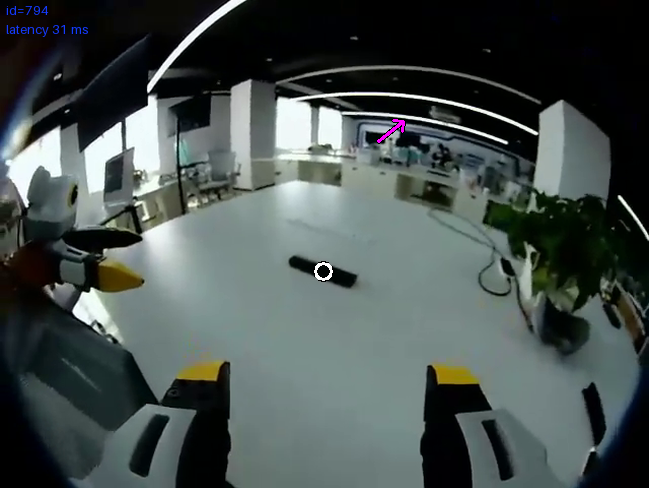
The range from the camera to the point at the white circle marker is 1.4 feet.
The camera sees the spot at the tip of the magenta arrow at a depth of 15.3 feet.
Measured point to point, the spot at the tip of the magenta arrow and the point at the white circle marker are 20.1 feet apart.
